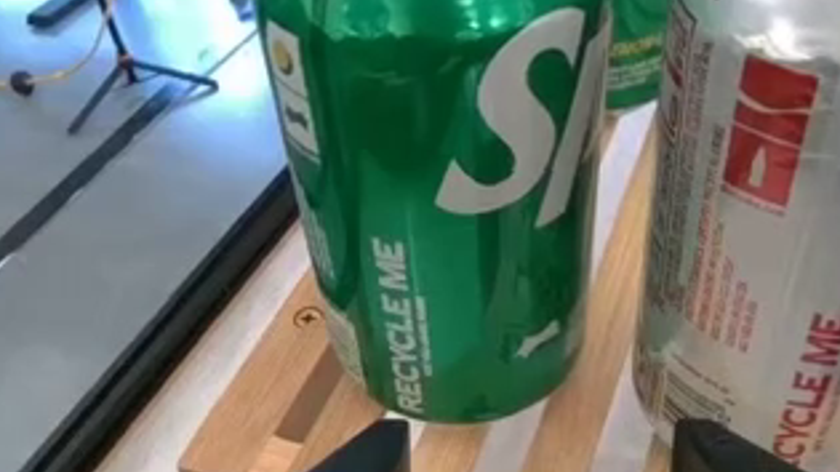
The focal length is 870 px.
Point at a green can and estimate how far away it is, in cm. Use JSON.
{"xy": [433, 110], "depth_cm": 14.2}
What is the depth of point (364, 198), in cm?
15.8
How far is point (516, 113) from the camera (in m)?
0.145
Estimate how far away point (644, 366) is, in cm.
18.9
